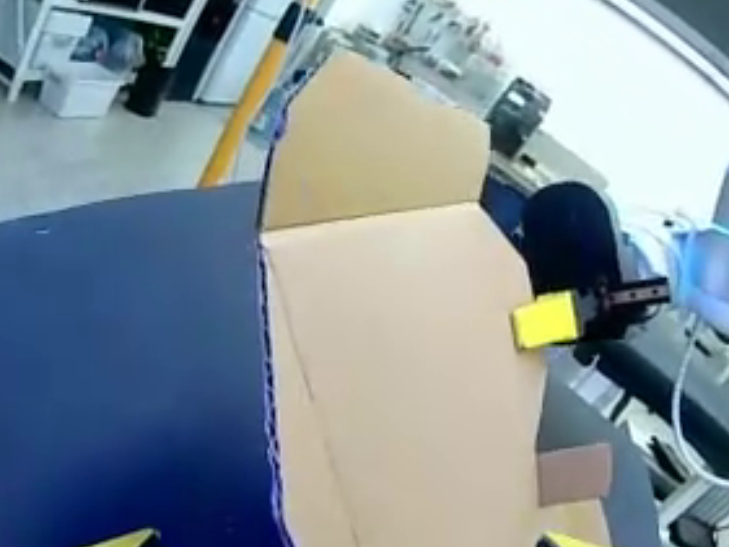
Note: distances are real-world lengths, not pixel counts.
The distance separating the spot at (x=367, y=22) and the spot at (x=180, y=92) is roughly 1.99 m.
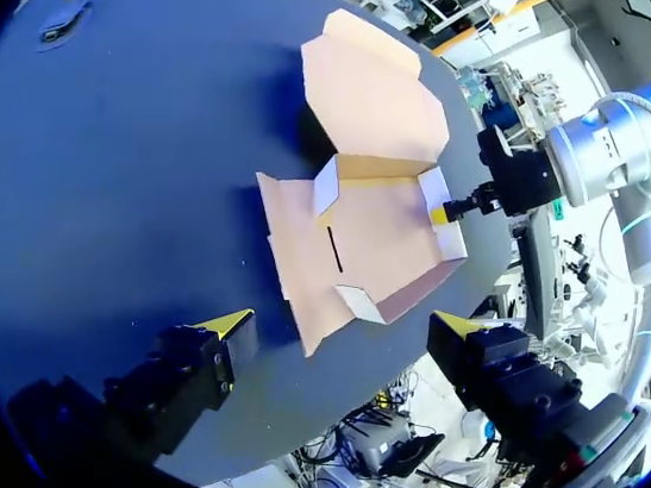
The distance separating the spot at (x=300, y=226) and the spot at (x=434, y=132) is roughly 0.24 m.
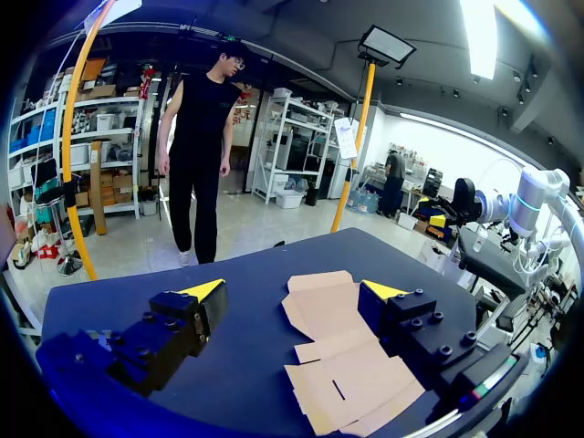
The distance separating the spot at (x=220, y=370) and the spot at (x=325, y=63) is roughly 4.19 m.
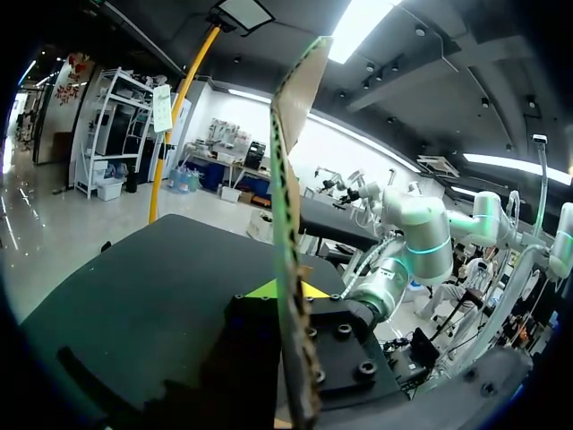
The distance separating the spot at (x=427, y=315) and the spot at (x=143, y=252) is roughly 2.84 m.
